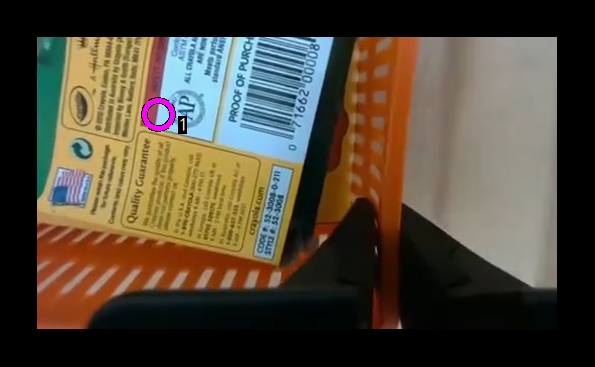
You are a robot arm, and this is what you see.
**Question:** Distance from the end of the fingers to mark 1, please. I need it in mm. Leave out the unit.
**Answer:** 72

